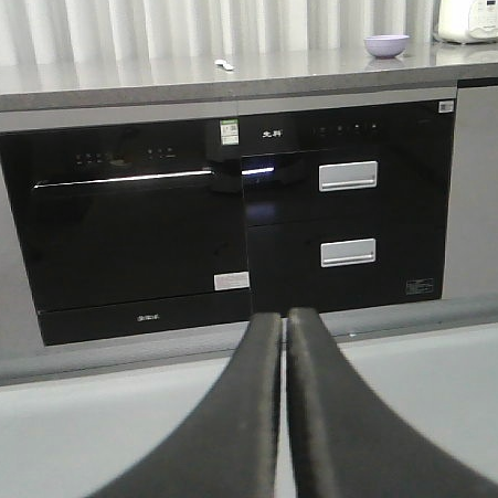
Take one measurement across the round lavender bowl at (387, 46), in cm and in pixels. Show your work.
True span ≈ 11.2 cm
Edges: (367, 48), (407, 45)
Span in the image = sqrt((407 - 367)^2 + (48 - 45)^2) = 40 px
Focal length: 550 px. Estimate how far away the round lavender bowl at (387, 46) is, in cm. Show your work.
Depth = focal length * true span / span in the image = 550 * 11.2 / 40 = 154.0 cm
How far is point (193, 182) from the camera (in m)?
1.43
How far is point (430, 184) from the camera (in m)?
1.54
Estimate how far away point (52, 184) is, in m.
1.38
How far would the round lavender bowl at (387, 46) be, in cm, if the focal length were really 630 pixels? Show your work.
Depth = focal length * true span / span in the image = 630 * 11.2 / 40 = 176.4 cm
